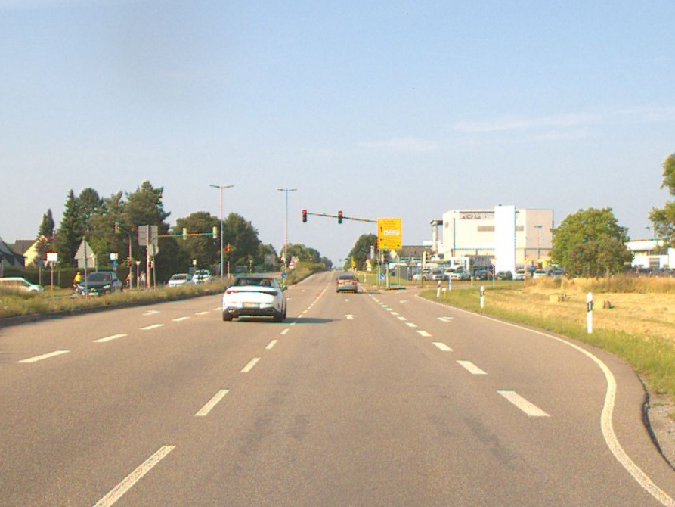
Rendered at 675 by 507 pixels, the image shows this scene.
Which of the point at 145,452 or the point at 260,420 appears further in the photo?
the point at 260,420

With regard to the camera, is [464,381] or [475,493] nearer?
[475,493]

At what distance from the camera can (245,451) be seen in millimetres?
10433

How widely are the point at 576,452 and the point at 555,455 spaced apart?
0.50 meters

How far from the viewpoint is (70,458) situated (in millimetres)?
9966

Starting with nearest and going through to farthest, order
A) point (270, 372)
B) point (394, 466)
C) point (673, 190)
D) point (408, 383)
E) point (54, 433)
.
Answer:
point (394, 466) → point (54, 433) → point (408, 383) → point (270, 372) → point (673, 190)

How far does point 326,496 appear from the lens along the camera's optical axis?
843 cm

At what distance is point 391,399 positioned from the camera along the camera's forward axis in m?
15.0

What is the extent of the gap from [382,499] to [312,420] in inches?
177

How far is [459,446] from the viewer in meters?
10.9

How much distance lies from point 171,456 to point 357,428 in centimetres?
267

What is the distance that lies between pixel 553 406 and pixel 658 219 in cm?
5697

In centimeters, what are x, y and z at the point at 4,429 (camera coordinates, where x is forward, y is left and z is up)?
(1163, 315, -159)

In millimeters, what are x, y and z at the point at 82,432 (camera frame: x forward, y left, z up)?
(11556, 2404, -1613)

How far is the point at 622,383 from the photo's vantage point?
1798cm

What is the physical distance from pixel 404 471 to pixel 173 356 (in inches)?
506

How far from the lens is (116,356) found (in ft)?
71.0

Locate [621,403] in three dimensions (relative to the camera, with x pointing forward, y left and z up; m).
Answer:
(14.81, -3.47, -1.75)

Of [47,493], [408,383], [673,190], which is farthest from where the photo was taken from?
[673,190]

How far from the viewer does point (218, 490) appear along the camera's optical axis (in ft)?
27.8

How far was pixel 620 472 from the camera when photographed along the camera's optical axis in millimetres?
9604

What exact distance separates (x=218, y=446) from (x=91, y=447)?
3.56ft

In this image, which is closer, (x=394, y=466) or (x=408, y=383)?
(x=394, y=466)
